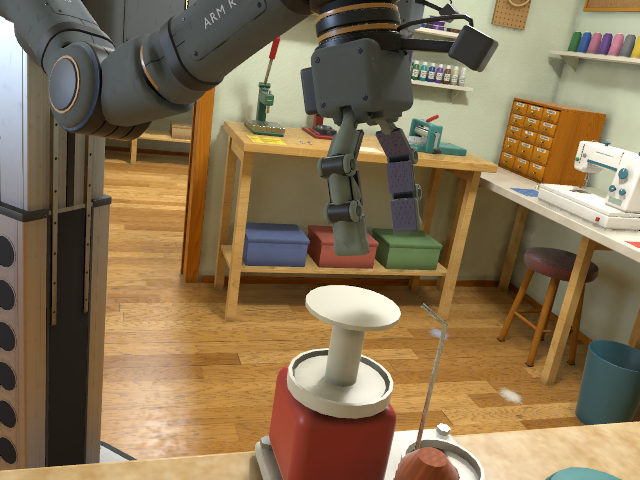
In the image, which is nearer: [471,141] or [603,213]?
[603,213]

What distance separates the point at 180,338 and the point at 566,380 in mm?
1741

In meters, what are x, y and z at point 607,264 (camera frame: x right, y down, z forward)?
(1.447, 0.123, 3.068)

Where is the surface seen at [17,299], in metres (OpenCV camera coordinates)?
(-0.553, 0.109, 1.114)

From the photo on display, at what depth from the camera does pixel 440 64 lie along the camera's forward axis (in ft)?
10.30

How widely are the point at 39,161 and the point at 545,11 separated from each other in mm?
2998

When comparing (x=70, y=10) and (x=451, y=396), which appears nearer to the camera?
(x=70, y=10)

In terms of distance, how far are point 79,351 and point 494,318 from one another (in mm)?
2533

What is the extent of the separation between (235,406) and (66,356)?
3.501ft

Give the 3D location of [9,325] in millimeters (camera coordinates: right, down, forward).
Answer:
(-581, 160, 1140)

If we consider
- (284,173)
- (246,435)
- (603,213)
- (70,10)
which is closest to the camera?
(70,10)

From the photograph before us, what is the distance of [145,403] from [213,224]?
1.18 m

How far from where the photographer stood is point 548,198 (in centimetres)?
266.4

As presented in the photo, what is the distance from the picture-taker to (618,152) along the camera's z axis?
2429 millimetres

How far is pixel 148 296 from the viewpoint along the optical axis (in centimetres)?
297.1

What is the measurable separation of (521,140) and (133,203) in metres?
2.67

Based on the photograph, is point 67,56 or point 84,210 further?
point 84,210

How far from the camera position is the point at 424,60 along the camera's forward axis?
316.8 centimetres

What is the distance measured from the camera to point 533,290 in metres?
3.60

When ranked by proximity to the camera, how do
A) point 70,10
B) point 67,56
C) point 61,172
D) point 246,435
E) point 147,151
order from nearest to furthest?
point 67,56
point 70,10
point 61,172
point 246,435
point 147,151

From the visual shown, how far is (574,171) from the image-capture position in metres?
3.14

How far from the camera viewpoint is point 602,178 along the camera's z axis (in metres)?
3.12

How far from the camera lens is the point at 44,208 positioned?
3.592ft
